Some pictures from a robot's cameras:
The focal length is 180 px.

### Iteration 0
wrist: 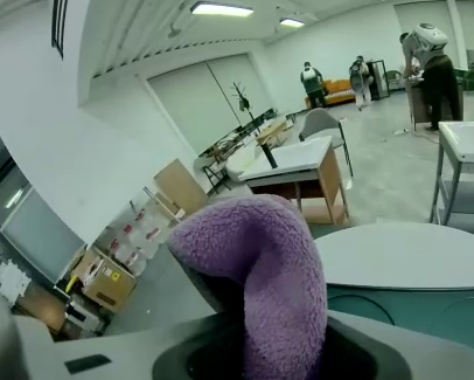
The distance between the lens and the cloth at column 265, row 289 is 0.07 m.
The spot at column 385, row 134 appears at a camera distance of 2.14 m.

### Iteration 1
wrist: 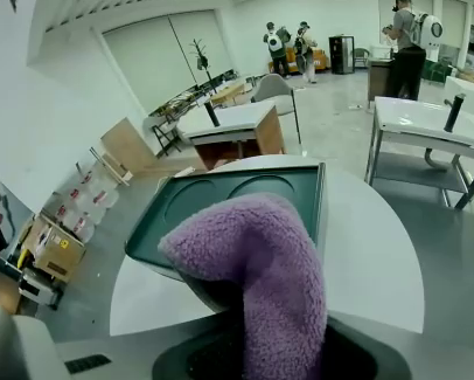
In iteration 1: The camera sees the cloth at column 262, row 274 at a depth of 0.07 m.
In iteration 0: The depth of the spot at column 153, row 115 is 3.20 m.
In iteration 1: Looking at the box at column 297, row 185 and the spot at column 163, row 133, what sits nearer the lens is the box at column 297, row 185.
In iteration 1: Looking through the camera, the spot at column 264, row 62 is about 4.94 m away.
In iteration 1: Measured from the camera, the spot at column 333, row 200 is 0.23 m away.
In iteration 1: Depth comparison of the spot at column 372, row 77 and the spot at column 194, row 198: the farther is the spot at column 372, row 77.
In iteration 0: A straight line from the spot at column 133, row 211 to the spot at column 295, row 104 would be 5.29 m long.
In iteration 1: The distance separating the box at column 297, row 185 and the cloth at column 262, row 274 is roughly 0.13 m.
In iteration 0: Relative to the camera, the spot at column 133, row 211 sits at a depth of 2.45 m.
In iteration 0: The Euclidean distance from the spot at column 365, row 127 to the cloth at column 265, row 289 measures 3.65 m.
